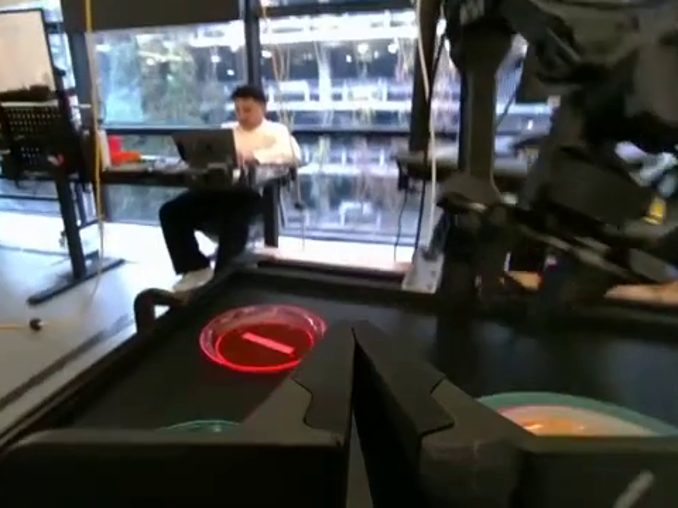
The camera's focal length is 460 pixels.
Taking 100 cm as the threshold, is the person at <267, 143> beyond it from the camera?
yes
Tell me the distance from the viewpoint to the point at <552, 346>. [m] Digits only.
0.577
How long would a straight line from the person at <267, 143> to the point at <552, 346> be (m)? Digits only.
2.100
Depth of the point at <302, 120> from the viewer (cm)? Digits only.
303.4
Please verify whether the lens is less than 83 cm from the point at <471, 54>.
yes
